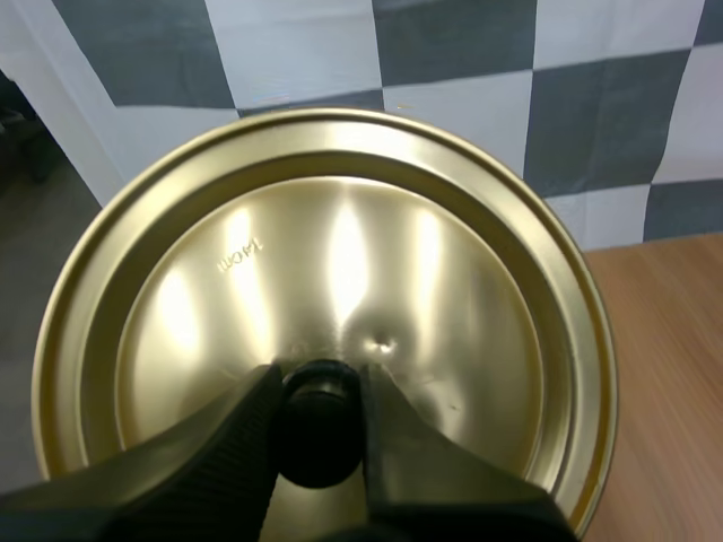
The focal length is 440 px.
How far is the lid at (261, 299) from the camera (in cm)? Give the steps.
Real span ≈ 17.7 cm
Edge pixels: (60, 277), (609, 337)
Apparent span = √((609 − 60)² + (337 − 277)²) = 552 px
Distance = focal length × real span / apparent span = 440 × 17.7 / 552 = 14.1 cm
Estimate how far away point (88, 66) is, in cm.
45.2
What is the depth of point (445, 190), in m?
0.148
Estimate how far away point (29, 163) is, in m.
2.474
